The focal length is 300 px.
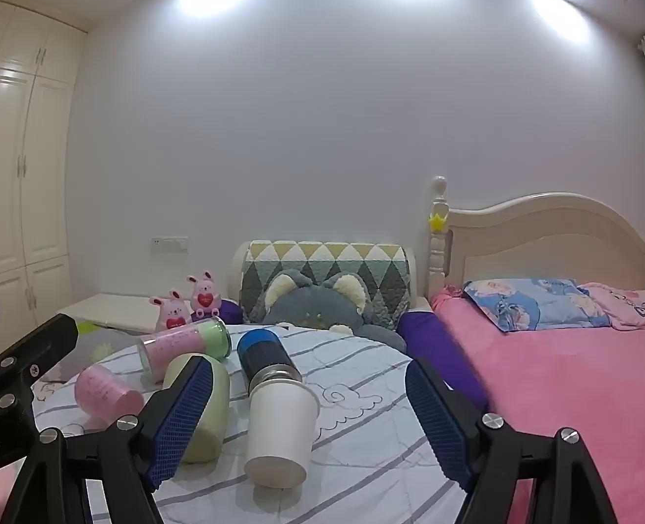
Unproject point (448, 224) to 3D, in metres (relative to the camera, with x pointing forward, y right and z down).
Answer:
(1.200, 0.529, -0.161)

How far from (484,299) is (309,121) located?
1023mm

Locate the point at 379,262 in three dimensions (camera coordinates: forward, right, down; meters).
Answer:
(1.174, 0.223, 0.002)

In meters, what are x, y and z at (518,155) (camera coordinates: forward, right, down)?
(1.140, 0.915, -0.510)

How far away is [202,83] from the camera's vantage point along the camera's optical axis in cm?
124.5

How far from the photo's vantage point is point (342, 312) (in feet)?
3.308

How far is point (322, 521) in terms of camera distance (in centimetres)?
17.2

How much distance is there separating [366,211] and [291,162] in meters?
0.390

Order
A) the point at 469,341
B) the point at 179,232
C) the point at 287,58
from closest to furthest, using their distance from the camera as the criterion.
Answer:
the point at 469,341 → the point at 287,58 → the point at 179,232

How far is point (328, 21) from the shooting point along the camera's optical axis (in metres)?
1.117

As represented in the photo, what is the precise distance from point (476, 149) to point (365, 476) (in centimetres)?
133.8

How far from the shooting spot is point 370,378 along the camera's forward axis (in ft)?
1.301

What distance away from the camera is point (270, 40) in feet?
3.831

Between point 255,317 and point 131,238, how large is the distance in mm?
940

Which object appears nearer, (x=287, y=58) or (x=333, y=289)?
(x=333, y=289)

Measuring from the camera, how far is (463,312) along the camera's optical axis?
1.053m

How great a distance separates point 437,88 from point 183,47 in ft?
4.294

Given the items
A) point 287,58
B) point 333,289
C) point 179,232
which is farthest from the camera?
point 179,232

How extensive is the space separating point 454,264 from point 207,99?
4.551 feet

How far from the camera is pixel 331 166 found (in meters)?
1.262

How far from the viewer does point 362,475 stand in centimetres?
22.4

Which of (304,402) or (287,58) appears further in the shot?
(287,58)

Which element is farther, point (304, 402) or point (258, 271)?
point (258, 271)
